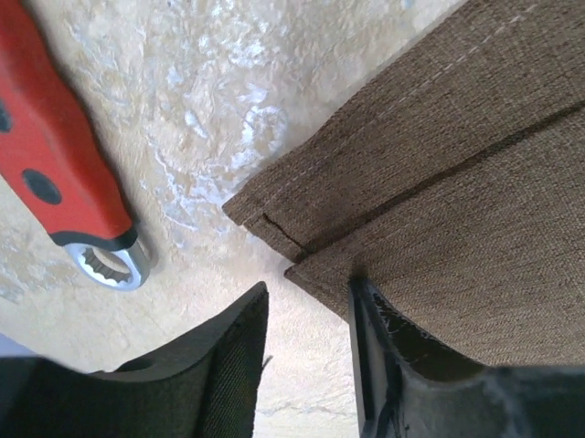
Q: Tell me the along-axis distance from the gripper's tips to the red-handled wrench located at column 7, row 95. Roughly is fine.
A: 16 millimeters.
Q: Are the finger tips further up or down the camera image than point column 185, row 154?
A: Down.
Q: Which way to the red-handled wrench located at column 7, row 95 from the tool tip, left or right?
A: Left.
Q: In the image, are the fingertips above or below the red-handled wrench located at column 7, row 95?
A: Below.
